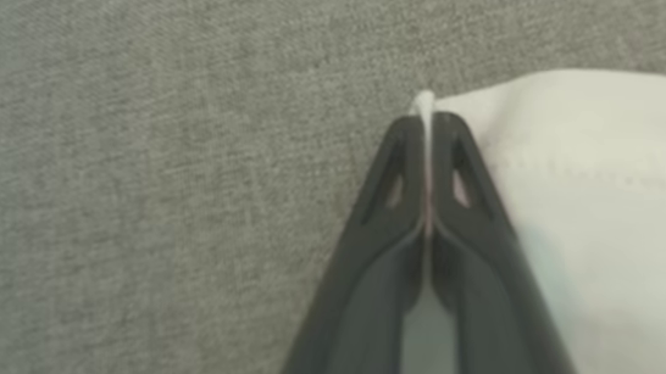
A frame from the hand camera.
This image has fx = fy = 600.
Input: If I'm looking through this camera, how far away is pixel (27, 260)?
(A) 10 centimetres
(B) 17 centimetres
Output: A
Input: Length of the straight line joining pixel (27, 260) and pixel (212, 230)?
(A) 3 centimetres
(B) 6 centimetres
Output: A
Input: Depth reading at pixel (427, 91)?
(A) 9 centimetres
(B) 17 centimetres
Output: A
